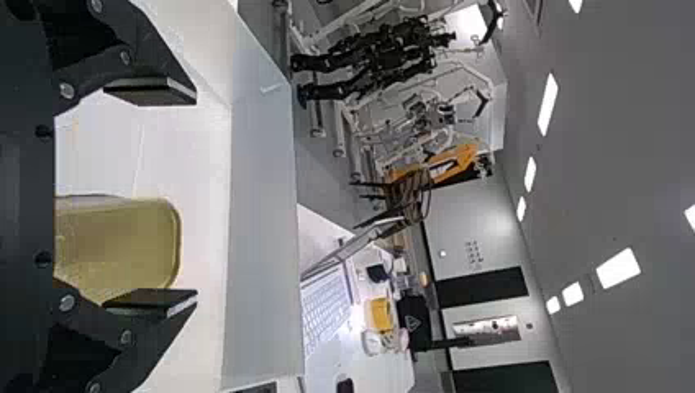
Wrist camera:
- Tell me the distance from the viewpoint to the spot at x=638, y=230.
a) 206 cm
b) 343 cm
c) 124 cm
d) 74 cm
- b
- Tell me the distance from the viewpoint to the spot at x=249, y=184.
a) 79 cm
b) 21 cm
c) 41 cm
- c
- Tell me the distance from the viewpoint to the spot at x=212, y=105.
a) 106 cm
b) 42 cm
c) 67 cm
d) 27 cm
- b
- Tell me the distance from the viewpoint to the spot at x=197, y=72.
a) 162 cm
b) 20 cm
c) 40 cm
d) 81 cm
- c
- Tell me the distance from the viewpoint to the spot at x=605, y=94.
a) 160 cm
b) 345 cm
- b
